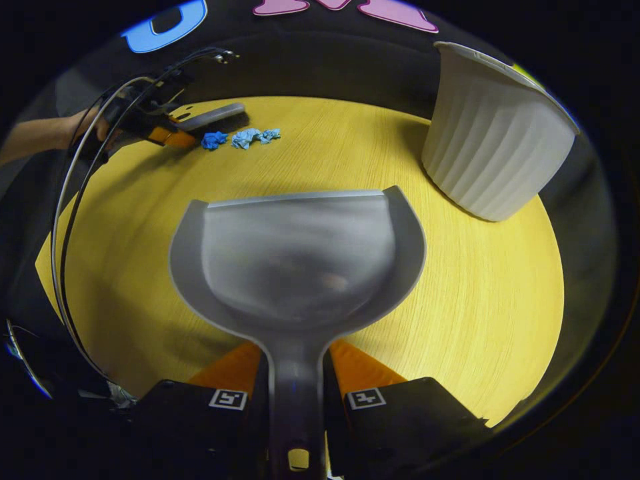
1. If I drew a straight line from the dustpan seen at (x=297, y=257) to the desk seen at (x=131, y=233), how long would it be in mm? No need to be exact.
Approx. 250 mm.
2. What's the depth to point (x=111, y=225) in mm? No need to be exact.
Approx. 223 mm.
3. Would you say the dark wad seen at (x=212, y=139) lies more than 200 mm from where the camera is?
Yep.
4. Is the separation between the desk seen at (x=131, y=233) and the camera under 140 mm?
Nope.
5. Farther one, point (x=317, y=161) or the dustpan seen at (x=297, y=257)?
Point (x=317, y=161).
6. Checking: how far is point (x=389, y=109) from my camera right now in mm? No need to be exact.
Approx. 416 mm.
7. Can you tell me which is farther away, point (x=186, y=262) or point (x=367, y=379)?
Point (x=186, y=262).
